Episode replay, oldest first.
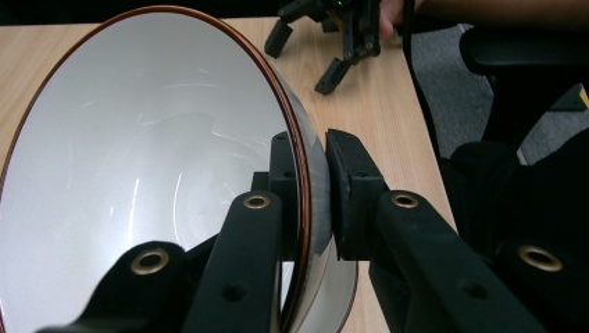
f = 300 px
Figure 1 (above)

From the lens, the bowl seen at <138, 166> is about 16.2 centimetres away.
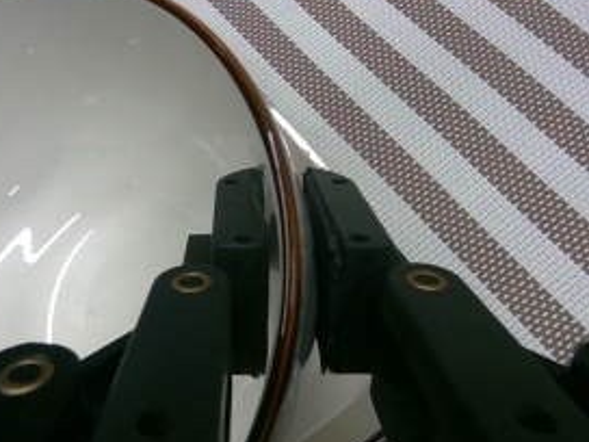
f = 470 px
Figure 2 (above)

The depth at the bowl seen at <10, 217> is 15.1 centimetres.
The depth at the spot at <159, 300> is 6.9 centimetres.
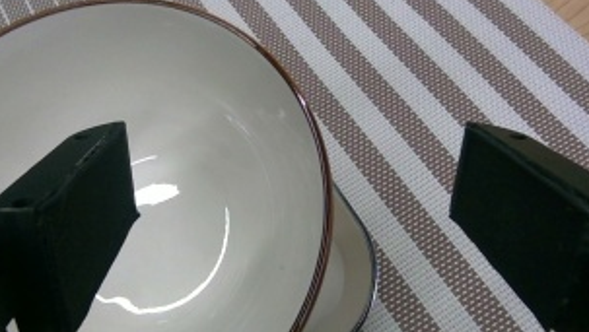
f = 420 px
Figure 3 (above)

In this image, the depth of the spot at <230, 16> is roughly 20.3 centimetres.
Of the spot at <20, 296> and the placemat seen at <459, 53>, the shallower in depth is the spot at <20, 296>.
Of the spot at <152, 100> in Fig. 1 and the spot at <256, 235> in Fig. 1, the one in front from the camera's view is the spot at <256, 235> in Fig. 1.
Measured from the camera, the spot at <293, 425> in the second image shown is 12.8 centimetres away.
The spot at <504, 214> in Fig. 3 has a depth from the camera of 8.8 centimetres.
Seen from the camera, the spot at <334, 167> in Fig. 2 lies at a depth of 15.1 centimetres.
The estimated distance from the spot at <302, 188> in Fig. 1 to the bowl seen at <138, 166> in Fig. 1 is 12.0 centimetres.
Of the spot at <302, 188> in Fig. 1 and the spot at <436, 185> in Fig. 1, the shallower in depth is the spot at <302, 188> in Fig. 1.
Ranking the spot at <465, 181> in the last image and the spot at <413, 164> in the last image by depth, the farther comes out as the spot at <413, 164> in the last image.
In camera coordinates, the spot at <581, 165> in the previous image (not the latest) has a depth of 14.5 centimetres.
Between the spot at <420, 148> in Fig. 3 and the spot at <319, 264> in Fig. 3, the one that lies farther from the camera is the spot at <420, 148> in Fig. 3.
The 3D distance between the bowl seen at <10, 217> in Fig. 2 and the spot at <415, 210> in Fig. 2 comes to 13.2 centimetres.
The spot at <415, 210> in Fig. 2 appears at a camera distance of 14.5 centimetres.
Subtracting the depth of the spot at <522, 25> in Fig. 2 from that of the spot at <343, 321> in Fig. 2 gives -7.8 centimetres.
